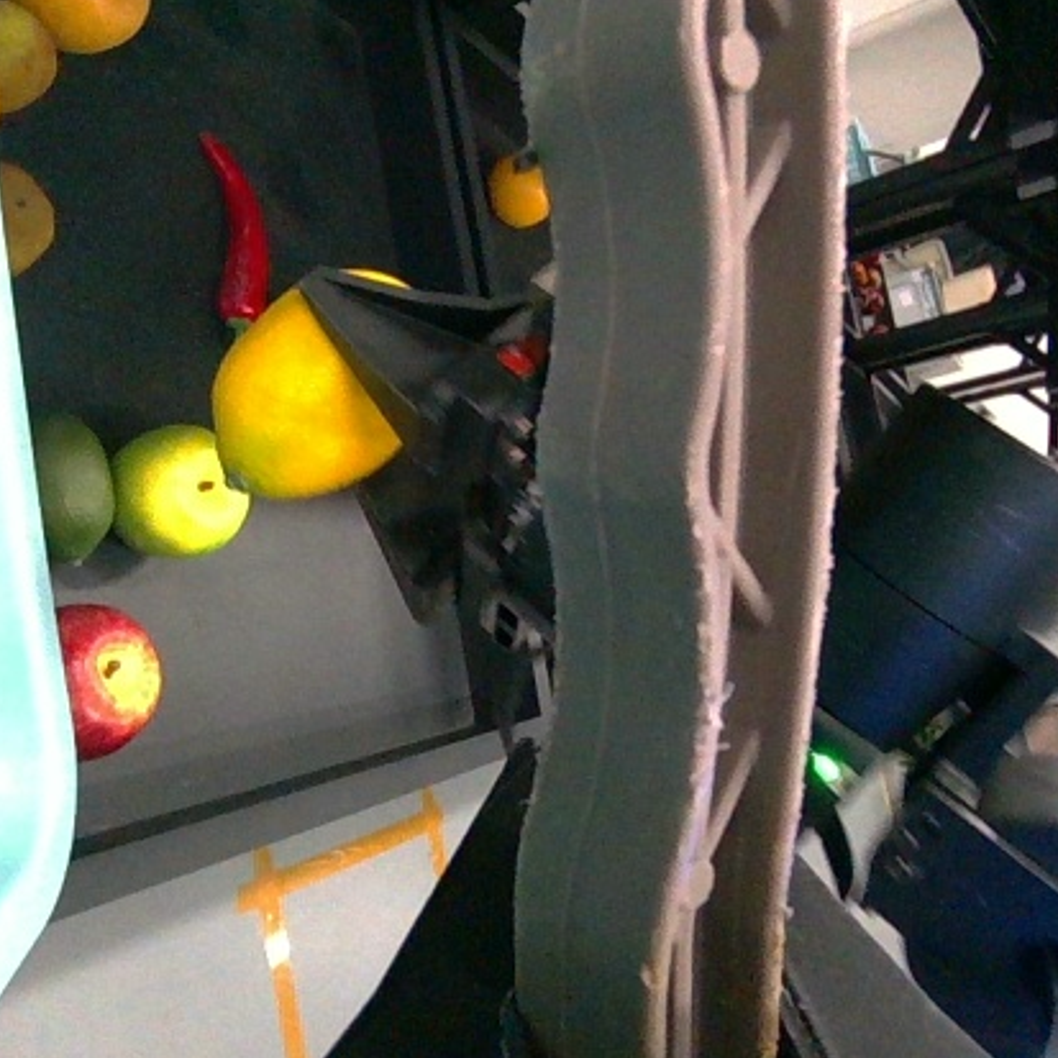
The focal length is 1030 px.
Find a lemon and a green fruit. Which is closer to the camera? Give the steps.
Lemon: at (301, 431), depth ≈ 25.4 cm
Green fruit: at (73, 470), depth ≈ 54.1 cm
Compare the depths: 25.4 < 54.1
Answer: lemon
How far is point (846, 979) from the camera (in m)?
0.067
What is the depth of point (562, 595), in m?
0.067
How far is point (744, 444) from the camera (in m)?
0.066
